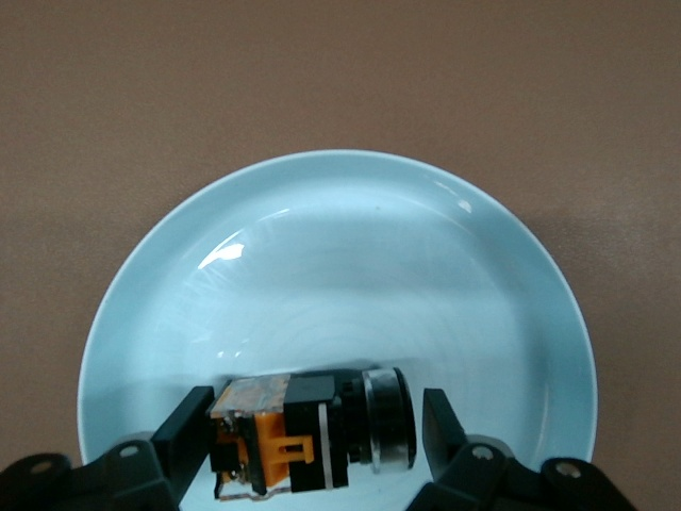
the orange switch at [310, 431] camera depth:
13.0 centimetres
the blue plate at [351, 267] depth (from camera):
16.0 centimetres
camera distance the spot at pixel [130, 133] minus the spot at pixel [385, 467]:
2.1 centimetres
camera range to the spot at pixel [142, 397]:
15.5 centimetres
